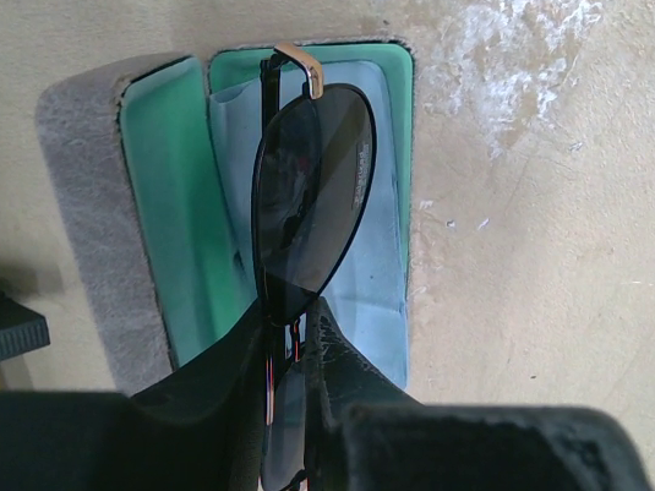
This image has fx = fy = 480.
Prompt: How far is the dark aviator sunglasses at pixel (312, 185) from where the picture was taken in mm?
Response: 125 mm

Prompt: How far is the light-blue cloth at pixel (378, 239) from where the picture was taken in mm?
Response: 180 mm

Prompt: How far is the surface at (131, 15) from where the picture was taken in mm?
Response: 149 mm

